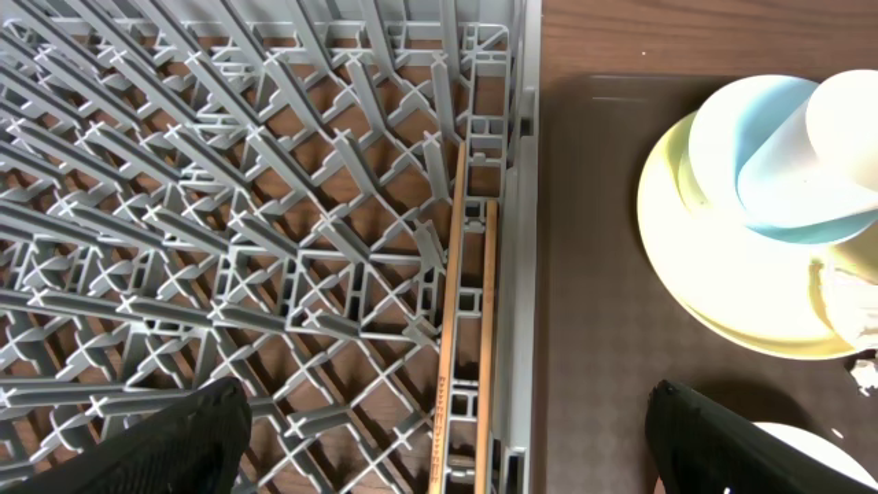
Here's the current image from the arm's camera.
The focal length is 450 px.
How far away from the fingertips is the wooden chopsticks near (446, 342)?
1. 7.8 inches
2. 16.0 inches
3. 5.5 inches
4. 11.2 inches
1
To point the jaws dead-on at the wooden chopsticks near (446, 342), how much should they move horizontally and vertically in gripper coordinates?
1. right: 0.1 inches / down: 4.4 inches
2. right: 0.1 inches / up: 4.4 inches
1
